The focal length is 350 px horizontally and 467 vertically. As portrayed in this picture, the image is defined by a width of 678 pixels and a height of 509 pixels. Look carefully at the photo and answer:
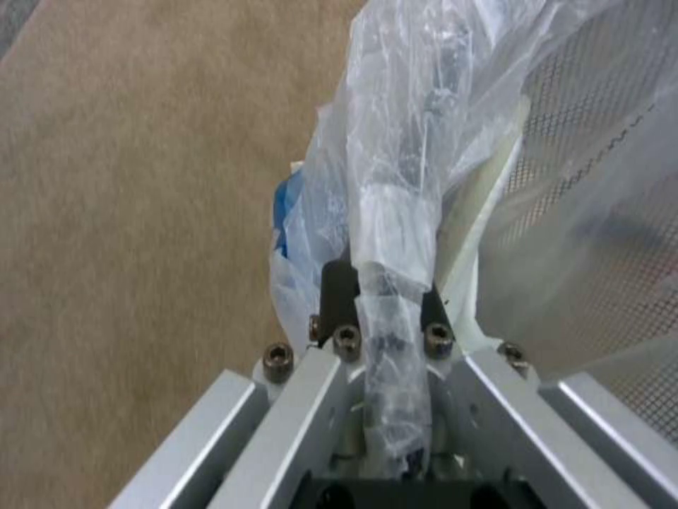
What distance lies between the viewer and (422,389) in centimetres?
9.5

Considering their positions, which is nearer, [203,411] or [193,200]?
[203,411]

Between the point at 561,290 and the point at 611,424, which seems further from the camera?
the point at 561,290

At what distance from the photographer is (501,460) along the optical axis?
3.03 inches

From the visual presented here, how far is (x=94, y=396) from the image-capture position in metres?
0.348

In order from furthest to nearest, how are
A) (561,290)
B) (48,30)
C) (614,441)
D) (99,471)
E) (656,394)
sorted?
(48,30)
(99,471)
(561,290)
(656,394)
(614,441)

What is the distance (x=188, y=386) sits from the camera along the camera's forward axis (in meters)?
0.367

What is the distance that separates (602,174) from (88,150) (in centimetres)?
51.5

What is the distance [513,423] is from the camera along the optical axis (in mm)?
71

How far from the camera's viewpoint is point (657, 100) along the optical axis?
159mm

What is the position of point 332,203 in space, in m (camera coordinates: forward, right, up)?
(0.157, -0.003, 0.018)

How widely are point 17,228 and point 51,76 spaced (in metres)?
0.165

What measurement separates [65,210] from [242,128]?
0.721ft

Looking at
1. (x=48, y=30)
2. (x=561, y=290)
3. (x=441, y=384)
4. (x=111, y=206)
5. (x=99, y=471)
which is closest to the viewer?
(x=441, y=384)

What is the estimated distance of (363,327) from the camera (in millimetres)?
103

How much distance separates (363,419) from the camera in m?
0.098

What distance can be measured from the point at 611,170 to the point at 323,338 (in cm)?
18.1

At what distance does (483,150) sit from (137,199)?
0.412 m

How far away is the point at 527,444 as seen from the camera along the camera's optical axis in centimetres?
6.7

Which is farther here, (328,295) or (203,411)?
(328,295)

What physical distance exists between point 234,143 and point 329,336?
403 mm

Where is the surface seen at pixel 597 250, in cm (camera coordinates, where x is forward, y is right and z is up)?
(20.5, 15.5, 0.3)

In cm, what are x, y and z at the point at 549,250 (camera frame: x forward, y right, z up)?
(22.1, 13.6, 0.3)
